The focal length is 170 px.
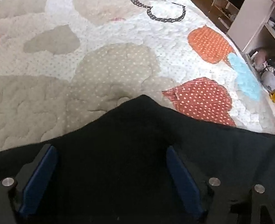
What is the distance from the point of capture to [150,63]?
17.9 centimetres

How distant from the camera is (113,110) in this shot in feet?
0.428

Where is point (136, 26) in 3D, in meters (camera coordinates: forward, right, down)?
(0.216, 0.002, -0.117)

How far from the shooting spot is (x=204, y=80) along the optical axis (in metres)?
0.192

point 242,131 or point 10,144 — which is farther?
point 242,131

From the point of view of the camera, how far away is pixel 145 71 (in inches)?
6.75

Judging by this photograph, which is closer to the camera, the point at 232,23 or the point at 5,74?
the point at 5,74

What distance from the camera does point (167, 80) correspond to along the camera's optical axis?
17.4cm

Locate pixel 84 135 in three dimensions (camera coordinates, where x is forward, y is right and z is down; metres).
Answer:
(0.118, -0.037, 0.017)

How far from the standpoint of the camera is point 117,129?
124mm

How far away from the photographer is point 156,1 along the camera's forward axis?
27.7 centimetres

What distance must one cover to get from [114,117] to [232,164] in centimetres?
11.5

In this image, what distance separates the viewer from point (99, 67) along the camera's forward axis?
0.531 ft

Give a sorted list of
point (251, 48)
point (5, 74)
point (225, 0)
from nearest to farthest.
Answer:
point (5, 74)
point (251, 48)
point (225, 0)

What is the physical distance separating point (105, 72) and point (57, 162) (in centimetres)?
9.5

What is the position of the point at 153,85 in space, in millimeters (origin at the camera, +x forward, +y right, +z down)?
(167, 16, -25)

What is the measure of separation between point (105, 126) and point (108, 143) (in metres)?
0.013

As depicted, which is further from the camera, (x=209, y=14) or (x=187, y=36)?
(x=209, y=14)

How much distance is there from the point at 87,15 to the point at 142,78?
134 millimetres

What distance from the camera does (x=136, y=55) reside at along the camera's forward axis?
18.0 cm

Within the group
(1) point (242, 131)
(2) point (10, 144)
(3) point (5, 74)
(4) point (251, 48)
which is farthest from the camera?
(4) point (251, 48)

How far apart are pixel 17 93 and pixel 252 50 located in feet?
5.320

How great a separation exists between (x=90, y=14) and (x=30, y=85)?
0.144 m
